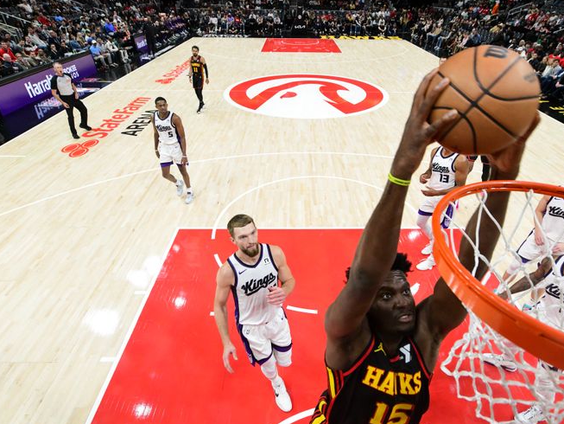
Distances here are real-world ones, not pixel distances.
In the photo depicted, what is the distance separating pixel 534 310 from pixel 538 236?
1747 mm

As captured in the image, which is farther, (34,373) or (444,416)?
(34,373)

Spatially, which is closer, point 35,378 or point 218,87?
point 35,378

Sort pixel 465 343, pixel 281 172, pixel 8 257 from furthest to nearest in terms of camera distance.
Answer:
pixel 281 172, pixel 8 257, pixel 465 343

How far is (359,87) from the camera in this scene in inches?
504

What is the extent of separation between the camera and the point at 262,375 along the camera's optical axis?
3.62 m

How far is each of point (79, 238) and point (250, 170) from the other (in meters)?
3.30

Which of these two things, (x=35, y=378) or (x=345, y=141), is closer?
(x=35, y=378)

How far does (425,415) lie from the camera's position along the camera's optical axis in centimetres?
316

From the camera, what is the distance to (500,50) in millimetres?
1345

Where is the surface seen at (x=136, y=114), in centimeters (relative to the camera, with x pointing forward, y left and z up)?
(1050, 410, 276)

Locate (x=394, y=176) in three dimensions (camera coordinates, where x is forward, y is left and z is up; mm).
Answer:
(1072, -339, 105)

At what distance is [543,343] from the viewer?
1.09m

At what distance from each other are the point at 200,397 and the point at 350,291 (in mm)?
2853

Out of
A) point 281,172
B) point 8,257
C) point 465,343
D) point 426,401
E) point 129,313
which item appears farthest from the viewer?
point 281,172

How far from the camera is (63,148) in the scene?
28.3 feet

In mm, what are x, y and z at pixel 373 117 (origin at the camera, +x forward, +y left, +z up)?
(10180, -2620, 2694)

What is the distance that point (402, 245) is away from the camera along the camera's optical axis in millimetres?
5260

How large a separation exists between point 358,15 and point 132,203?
83.3 ft

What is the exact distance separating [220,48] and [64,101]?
42.4 feet

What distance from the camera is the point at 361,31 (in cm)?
2508

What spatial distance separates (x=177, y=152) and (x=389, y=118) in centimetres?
642

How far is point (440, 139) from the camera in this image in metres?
1.22
